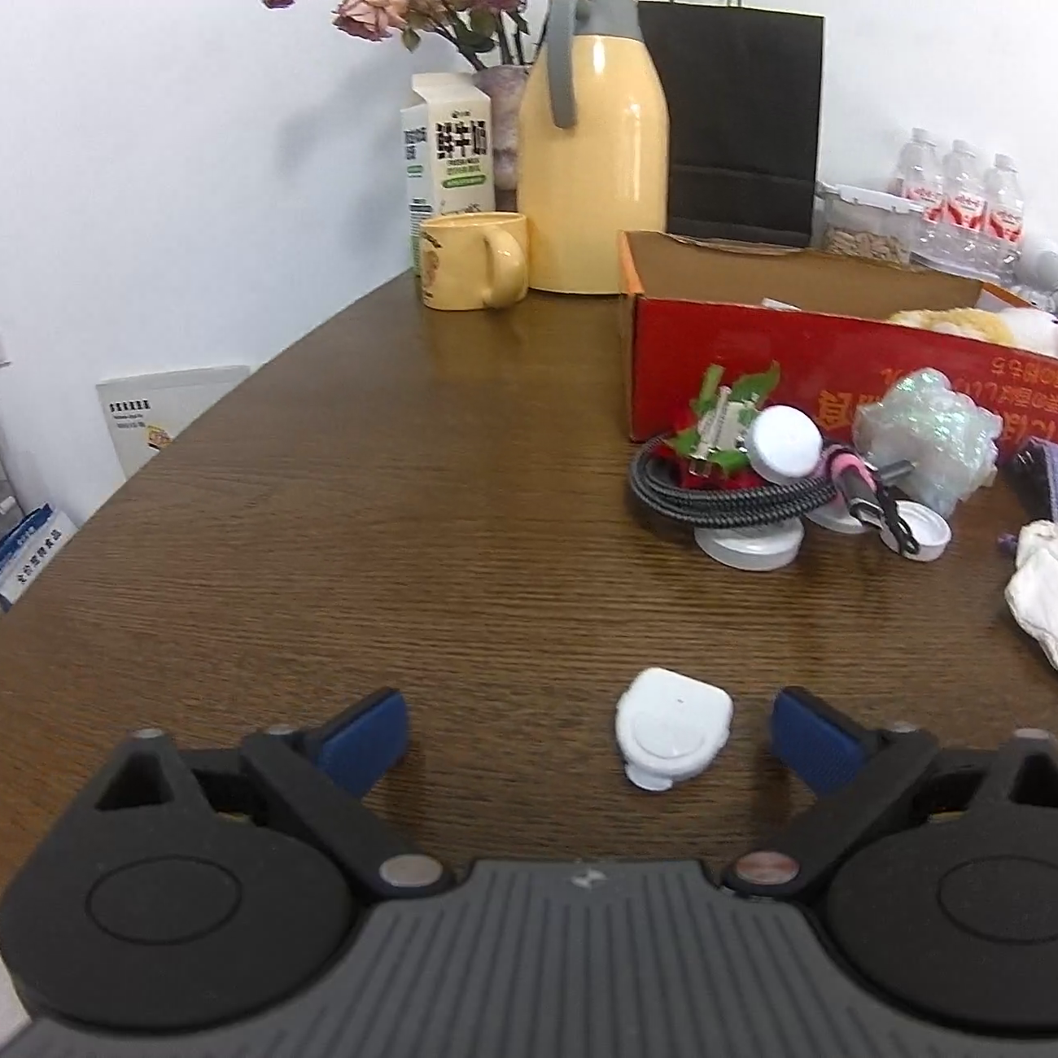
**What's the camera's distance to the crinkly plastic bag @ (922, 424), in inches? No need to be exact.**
9 inches.

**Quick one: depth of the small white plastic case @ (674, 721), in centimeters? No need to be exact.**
15 centimeters.

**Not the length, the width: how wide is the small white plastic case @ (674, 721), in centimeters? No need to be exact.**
3 centimeters.

